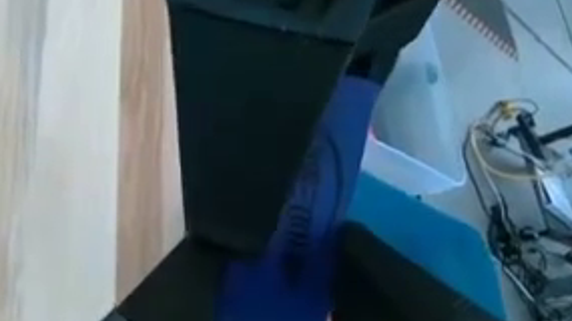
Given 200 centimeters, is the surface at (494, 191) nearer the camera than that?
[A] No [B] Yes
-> [A]
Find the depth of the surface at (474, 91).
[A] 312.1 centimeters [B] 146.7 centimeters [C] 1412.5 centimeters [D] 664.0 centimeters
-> [A]
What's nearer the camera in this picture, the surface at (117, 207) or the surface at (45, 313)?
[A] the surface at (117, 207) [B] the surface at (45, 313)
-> [B]
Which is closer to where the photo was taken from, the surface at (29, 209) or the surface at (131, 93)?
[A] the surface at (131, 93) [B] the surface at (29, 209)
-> [B]
